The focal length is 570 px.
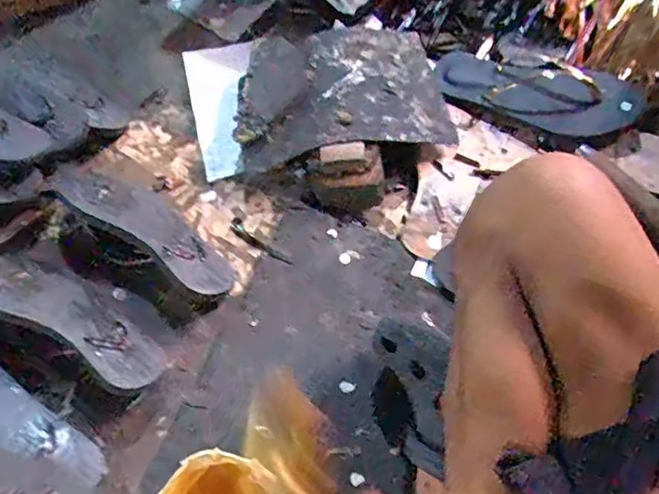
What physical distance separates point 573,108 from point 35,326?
2.143 ft

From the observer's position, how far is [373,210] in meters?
0.664

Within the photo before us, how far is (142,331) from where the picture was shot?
594 millimetres

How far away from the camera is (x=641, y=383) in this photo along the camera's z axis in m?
0.390

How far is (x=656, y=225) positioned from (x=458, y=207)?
21.9 cm

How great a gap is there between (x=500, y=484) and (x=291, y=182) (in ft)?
1.331

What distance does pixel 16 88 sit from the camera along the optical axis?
2.322ft

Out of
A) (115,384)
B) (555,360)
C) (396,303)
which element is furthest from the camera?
(396,303)

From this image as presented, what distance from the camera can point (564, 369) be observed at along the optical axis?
1.329 feet

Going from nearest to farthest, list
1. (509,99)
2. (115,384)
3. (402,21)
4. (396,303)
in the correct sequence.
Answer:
(115,384), (396,303), (509,99), (402,21)

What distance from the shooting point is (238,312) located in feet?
1.990

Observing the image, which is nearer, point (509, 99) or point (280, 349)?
point (280, 349)

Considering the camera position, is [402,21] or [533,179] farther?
[402,21]

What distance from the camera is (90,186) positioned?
662mm

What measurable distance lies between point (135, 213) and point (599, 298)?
18.68 inches

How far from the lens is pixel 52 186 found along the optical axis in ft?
2.123

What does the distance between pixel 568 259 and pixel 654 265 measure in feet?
0.188

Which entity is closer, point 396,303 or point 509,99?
point 396,303

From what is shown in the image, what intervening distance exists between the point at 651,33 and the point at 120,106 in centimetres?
71.5

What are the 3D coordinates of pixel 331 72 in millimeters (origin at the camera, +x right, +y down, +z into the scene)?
(2, -214, 695)

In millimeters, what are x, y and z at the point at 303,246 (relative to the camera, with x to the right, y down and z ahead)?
(-30, 0, 638)

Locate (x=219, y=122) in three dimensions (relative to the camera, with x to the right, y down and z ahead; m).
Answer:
(-0.144, -0.163, 0.740)

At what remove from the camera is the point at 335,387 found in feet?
1.852
